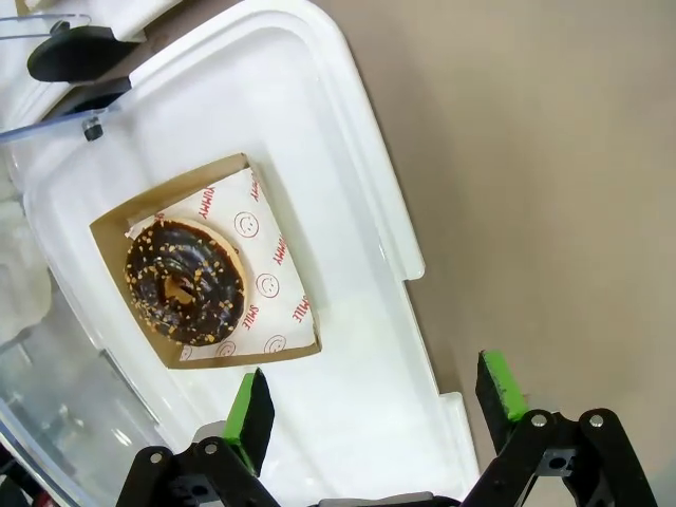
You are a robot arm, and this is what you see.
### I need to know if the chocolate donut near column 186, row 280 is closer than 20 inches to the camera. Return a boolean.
True

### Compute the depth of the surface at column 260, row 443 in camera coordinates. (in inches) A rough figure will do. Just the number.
5

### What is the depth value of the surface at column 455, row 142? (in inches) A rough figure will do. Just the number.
8

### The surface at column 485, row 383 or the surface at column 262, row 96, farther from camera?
surface at column 262, row 96

